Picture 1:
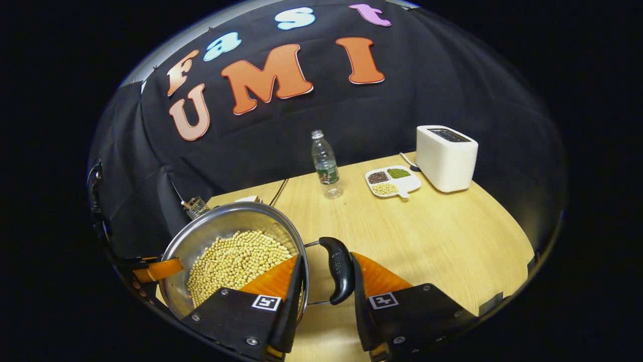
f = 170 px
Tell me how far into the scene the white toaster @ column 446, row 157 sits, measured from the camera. 296 millimeters
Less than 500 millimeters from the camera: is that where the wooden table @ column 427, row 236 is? yep
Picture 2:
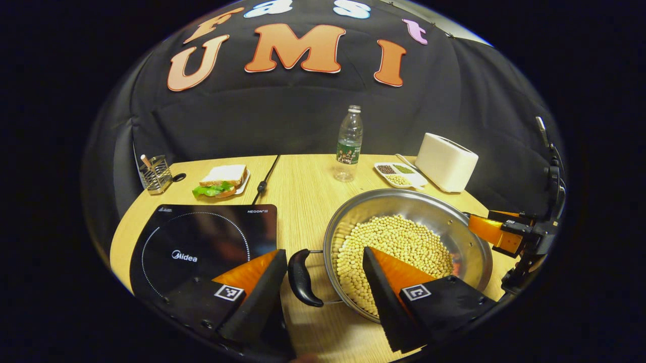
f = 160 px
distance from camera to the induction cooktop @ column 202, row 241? 170 millimeters
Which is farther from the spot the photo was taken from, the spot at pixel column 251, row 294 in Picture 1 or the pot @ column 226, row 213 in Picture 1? the pot @ column 226, row 213 in Picture 1
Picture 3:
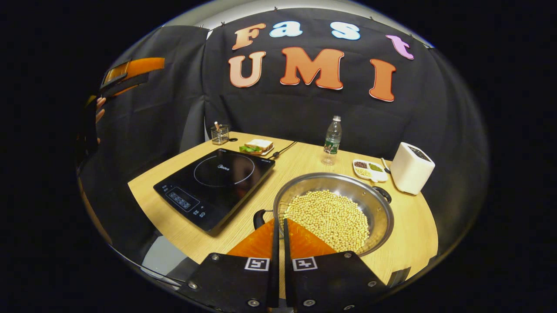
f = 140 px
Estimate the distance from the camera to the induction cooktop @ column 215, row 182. 334 millimeters
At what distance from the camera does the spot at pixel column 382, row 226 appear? 193 millimeters
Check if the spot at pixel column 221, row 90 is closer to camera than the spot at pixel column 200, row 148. nope
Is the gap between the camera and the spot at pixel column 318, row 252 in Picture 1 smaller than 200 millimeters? nope
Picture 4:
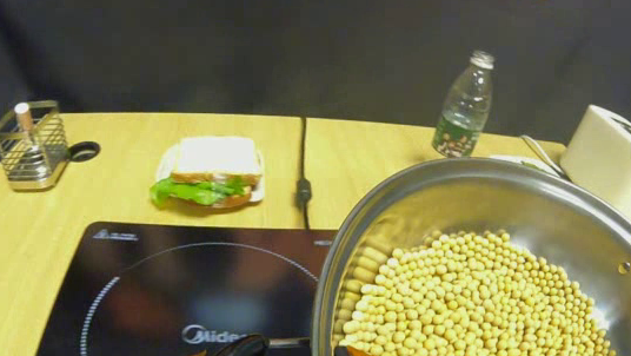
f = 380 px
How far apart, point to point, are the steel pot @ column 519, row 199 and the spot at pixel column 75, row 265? 372 millimeters
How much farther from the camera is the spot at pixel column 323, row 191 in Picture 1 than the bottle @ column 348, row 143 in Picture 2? 84 millimeters
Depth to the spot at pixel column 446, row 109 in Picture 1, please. 528 millimeters
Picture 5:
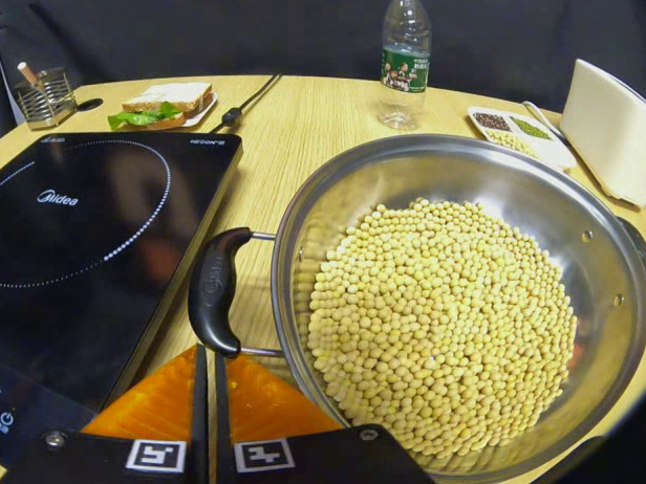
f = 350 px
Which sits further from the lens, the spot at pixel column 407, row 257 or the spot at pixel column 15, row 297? the spot at pixel column 407, row 257
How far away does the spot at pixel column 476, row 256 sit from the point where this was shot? 253 millimeters
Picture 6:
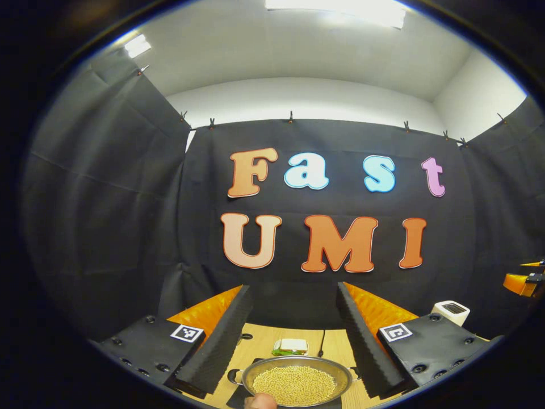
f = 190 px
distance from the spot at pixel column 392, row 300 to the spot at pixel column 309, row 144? 1061 millimeters
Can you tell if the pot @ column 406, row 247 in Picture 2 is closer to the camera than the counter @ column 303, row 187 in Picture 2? yep
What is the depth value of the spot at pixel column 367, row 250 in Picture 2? 143 millimeters
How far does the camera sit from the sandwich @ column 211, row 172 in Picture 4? 447 millimeters
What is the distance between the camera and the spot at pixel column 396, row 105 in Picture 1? 554 millimeters
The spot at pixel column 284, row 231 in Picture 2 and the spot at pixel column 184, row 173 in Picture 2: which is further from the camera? the spot at pixel column 184, row 173 in Picture 2
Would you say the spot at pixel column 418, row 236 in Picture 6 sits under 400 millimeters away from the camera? nope
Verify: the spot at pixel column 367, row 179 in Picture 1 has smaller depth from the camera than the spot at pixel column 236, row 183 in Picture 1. yep
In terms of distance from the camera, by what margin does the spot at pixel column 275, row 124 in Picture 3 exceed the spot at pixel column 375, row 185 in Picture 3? 439 millimeters
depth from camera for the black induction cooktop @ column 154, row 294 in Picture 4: 270 millimeters
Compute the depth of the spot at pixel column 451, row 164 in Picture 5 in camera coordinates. 274 millimeters
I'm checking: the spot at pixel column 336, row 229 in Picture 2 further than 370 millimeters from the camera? nope
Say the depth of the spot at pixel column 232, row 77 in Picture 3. 735 millimeters
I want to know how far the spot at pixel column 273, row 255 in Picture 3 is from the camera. 76 millimeters
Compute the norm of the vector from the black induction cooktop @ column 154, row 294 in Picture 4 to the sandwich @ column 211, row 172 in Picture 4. 210 millimeters
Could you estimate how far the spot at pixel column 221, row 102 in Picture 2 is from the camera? 458 millimeters
